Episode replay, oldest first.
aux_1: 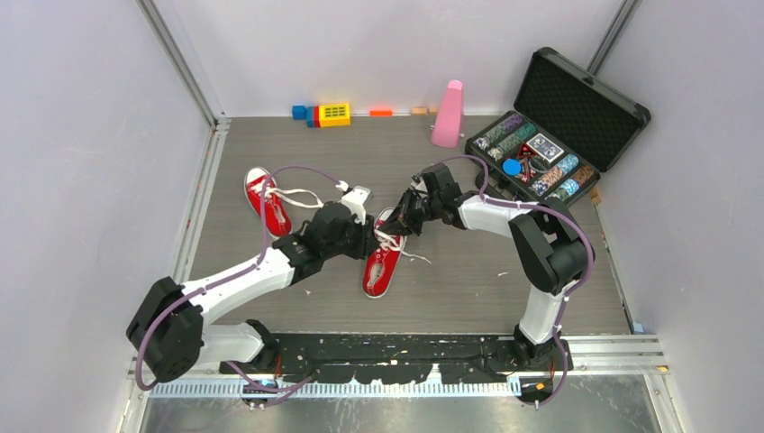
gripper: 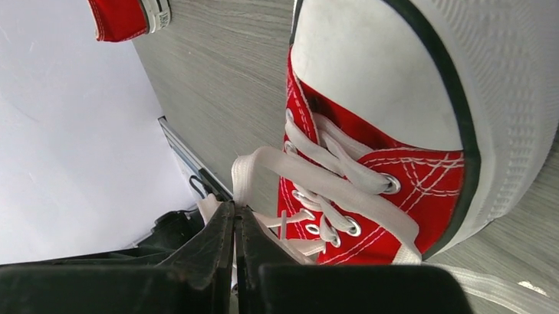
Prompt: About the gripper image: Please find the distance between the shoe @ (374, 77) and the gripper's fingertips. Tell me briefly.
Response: approx 3.3 in

